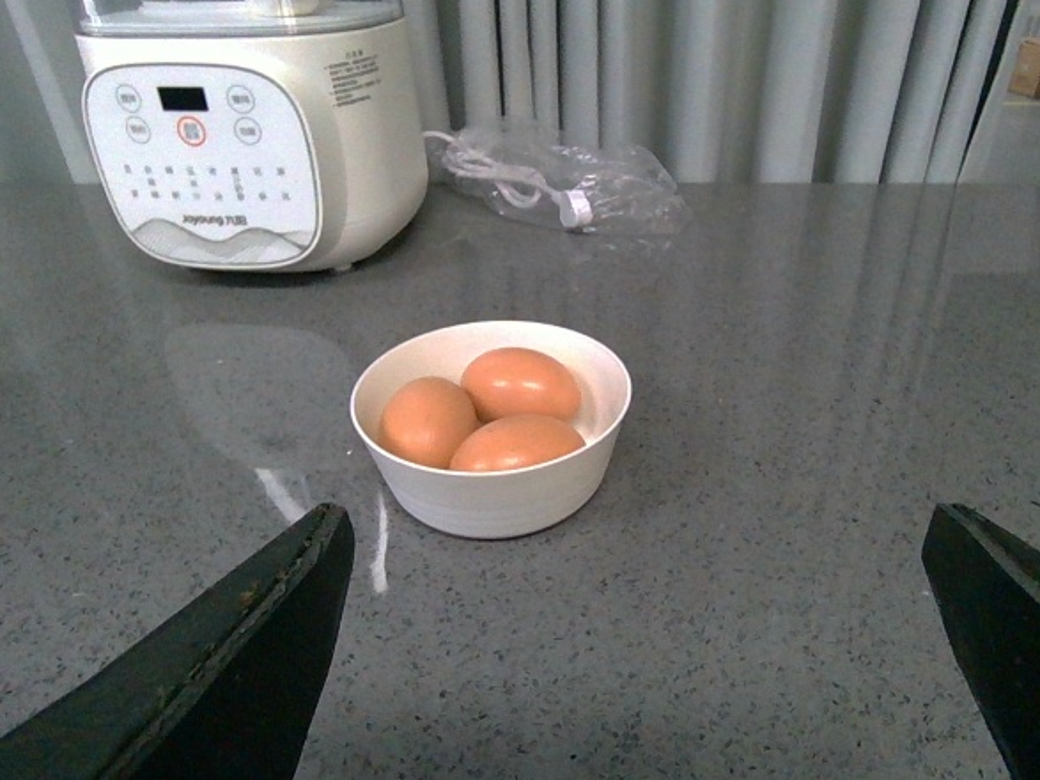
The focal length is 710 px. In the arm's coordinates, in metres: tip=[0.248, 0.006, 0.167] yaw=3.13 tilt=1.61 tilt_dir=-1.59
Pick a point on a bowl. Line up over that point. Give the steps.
Bowl: at (482, 506)
Spot straight below the gripper: below the image
Offset right in the image ≈ -0.042 m
Offset up in the image ≈ 0.129 m
Image right, in the arm's axes = (cos(yaw), sin(yaw)) = (cos(3.13), sin(3.13)) = (-1.000, 0.012)
Image up, in the arm's axes = (-sin(yaw), cos(yaw)) = (-0.012, -1.000)
Move = offset right × image right + offset up × image up = -0.042 × (-1.000, 0.012) + 0.129 × (-0.012, -1.000) = (0.040, -0.130) m
New position = tip + move = (0.248, 0.006) + (0.040, -0.130) = (0.288, -0.124) m
Length of the move = √(0.040² + (-0.130)²) = 0.136 m
Lined up before the move (within 0.02 m)? 0.136 ≥ 0.02, so no
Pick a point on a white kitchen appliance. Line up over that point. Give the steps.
White kitchen appliance: at (250, 103)
Spot straight below the gripper: below the image
Offset right in the image ≈ -0.198 m
Offset up in the image ≈ 0.366 m
Image right, in the arm's axes = (cos(yaw), sin(yaw)) = (cos(3.13), sin(3.13)) = (-1.000, 0.012)
Image up, in the arm's axes = (-sin(yaw), cos(yaw)) = (-0.012, -1.000)
Move = offset right × image right + offset up × image up = -0.198 × (-1.000, 0.012) + 0.366 × (-0.012, -1.000) = (0.194, -0.368) m
New position = tip + move = (0.248, 0.006) + (0.194, -0.368) = (0.442, -0.362) m
Length of the move = √(0.194² + (-0.368)²) = 0.416 m
Lined up before the move (within 0.02 m)? 0.416 ≥ 0.02, so no
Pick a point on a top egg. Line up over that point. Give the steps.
Top egg: at (509, 382)
Spot straight below the gripper: below the image
Offset right in the image ≈ -0.037 m
Offset up in the image ≈ 0.197 m
Image right, in the arm's axes = (cos(yaw), sin(yaw)) = (cos(3.13), sin(3.13)) = (-1.000, 0.012)
Image up, in the arm's axes = (-sin(yaw), cos(yaw)) = (-0.012, -1.000)
Move = offset right × image right + offset up × image up = -0.037 × (-1.000, 0.012) + 0.197 × (-0.012, -1.000) = (0.035, -0.197) m
New position = tip + move = (0.248, 0.006) + (0.035, -0.197) = (0.283, -0.191) m
Length of the move = √(0.035² + (-0.197)²) = 0.200 m
Lined up before the move (within 0.02 m)? 0.200 ≥ 0.02, so no
